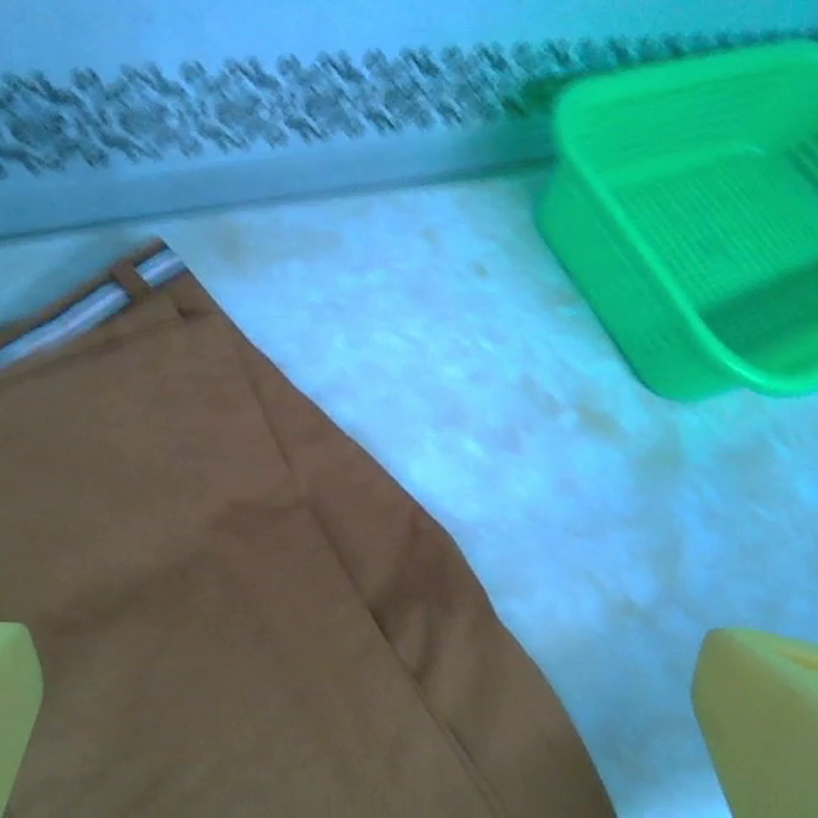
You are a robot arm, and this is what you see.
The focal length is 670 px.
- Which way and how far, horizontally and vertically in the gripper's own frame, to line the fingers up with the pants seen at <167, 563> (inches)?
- left 4.1 inches and down 6.1 inches
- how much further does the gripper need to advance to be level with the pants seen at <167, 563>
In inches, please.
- 8.4 inches
